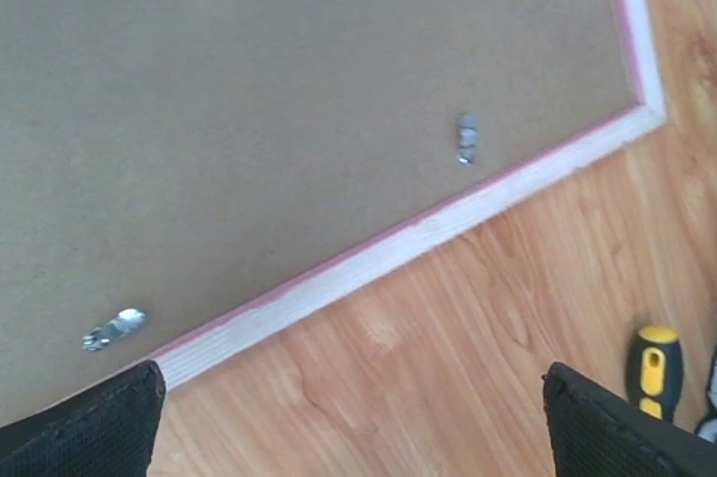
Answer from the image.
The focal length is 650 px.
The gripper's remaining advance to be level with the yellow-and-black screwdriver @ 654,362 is 13 cm.
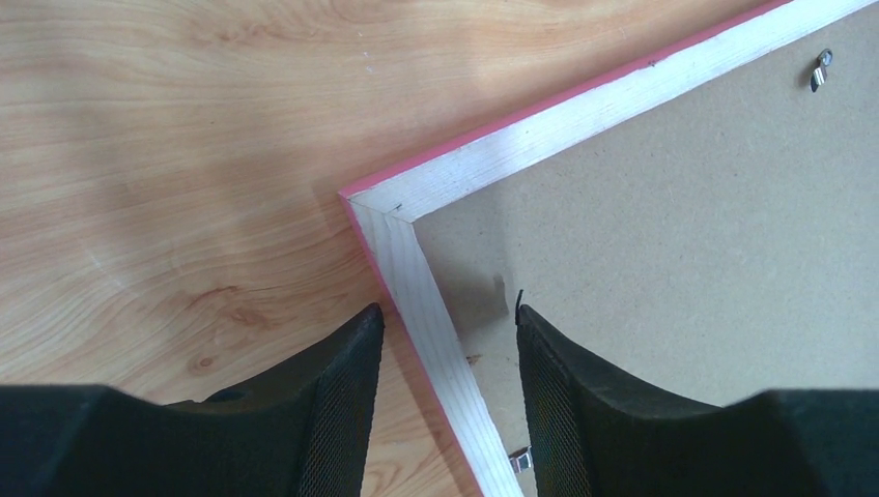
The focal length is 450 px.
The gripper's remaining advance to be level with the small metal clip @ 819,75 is 9 cm.
